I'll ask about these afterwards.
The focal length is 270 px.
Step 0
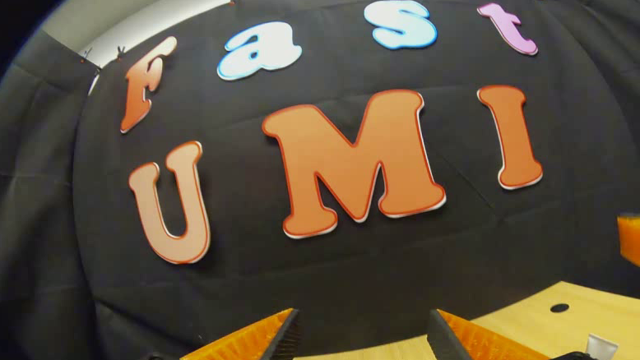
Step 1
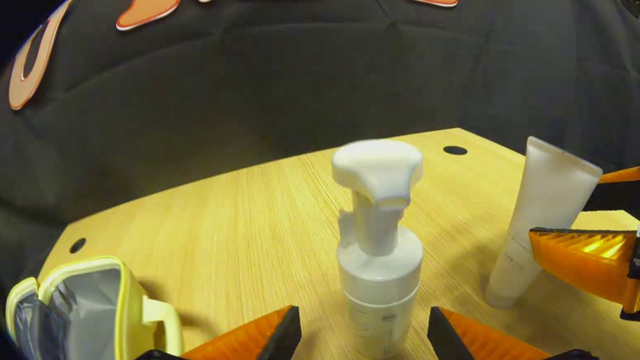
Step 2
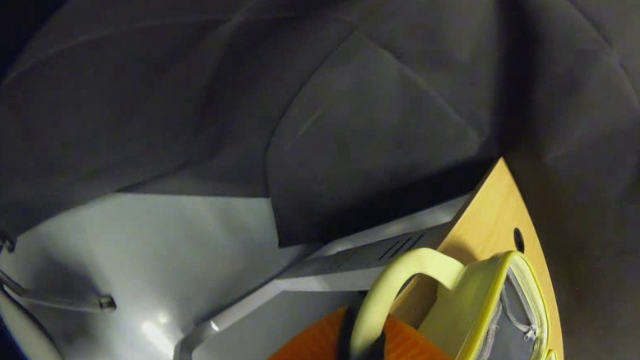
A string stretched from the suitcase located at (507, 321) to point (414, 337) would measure 22.7 centimetres.
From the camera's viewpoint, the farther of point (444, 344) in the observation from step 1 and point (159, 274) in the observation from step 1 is point (159, 274) in the observation from step 1.
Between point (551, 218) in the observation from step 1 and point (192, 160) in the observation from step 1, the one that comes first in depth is point (551, 218) in the observation from step 1.
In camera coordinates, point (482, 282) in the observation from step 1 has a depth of 21.8 centimetres.
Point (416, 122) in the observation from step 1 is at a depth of 58.9 centimetres.
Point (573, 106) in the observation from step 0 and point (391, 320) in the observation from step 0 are 98.3 centimetres apart.
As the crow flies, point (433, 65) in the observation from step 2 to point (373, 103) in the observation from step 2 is 15.4 centimetres.
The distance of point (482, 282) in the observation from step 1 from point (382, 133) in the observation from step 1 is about 44.1 centimetres.
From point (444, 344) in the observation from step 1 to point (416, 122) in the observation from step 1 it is 57.8 centimetres.
